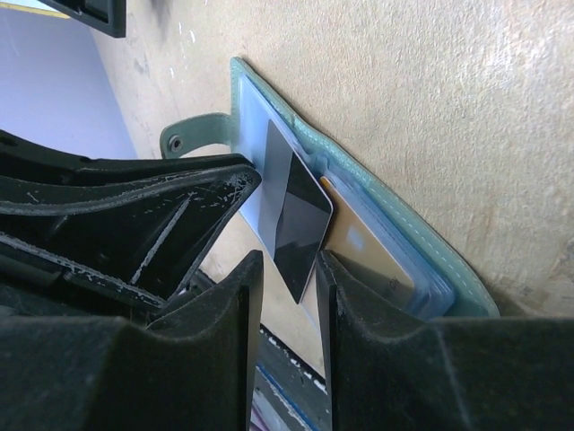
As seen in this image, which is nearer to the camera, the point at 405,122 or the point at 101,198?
the point at 405,122

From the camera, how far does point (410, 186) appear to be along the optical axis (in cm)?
10.9

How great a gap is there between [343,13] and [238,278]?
87 millimetres

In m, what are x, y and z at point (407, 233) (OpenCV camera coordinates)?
(0.036, 0.004, 0.110)

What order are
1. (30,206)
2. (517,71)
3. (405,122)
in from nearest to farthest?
(517,71) < (405,122) < (30,206)

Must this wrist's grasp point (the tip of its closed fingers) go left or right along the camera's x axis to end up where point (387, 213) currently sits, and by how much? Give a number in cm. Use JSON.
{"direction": "right", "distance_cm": 3.2}

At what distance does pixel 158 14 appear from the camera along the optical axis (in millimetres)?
254

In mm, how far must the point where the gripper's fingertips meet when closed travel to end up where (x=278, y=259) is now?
47

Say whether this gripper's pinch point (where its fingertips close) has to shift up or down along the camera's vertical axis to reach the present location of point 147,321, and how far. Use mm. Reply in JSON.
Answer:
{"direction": "down", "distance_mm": 34}

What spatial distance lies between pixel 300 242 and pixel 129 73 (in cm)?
38.0

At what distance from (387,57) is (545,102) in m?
0.043

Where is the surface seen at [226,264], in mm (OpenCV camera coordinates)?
(-67, 44, 354)

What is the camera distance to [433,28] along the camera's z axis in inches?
3.30

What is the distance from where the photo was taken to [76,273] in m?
0.148

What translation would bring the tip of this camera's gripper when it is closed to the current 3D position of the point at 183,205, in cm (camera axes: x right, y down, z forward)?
(-5.0, -2.3, 1.5)

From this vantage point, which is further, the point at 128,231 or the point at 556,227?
the point at 128,231

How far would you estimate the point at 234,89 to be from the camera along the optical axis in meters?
0.180

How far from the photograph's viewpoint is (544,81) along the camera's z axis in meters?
0.069

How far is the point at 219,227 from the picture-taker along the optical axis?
178mm

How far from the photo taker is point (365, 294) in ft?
0.312

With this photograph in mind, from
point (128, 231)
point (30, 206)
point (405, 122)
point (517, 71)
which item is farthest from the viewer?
point (128, 231)

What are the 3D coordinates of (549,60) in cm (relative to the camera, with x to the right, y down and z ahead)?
(4.9, -3.1, 6.7)

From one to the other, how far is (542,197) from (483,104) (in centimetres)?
2.5

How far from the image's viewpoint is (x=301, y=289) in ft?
0.601

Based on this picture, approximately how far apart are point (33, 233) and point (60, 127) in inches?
22.81

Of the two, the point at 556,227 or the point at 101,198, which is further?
the point at 101,198

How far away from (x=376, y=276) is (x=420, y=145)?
0.150 ft
